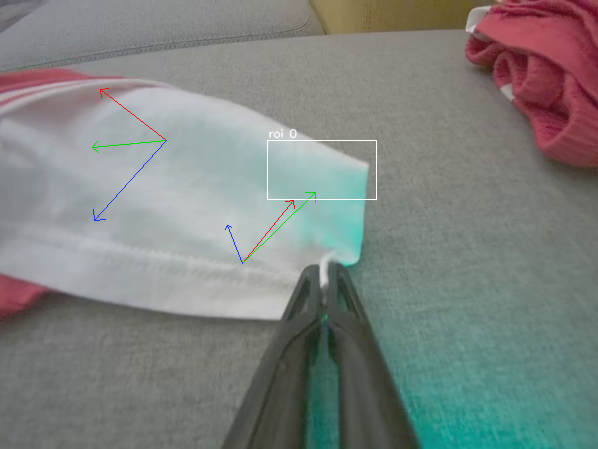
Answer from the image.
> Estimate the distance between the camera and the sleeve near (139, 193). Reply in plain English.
The depth is 10.1cm.
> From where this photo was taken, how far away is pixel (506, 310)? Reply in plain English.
Pixel (506, 310) sits about 8.7cm away.
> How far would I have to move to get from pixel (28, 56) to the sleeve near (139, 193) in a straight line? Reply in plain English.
That's roughly 52.4cm.
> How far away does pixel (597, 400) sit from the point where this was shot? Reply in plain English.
7.0cm from the camera.
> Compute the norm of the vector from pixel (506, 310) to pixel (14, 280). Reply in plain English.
Estimated: 15.1cm.
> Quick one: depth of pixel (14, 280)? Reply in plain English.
It's 9.5cm away.
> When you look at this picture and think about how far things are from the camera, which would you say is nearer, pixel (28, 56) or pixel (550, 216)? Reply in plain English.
Pixel (550, 216), it seems.
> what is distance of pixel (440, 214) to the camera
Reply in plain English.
I'd estimate 11.3cm.
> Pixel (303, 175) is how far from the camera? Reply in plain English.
About 9.9cm from the camera.
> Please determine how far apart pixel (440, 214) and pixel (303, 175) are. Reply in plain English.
I'd say 5.5cm.
